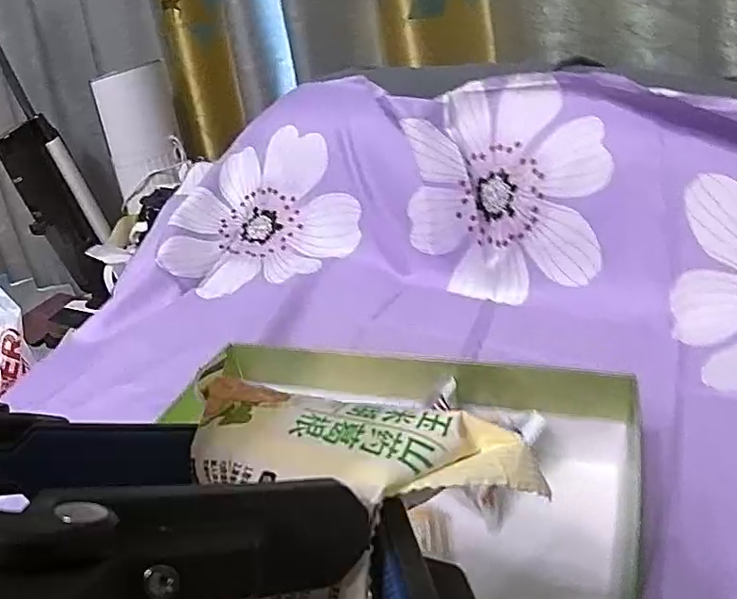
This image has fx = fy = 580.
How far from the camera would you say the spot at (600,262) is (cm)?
51.3 centimetres
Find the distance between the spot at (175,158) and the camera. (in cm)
116.9 centimetres
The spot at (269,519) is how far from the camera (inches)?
3.1 inches
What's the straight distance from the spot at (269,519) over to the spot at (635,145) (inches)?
20.0 inches
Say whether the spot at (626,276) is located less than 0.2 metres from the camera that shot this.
No
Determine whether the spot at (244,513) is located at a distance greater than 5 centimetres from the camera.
Yes
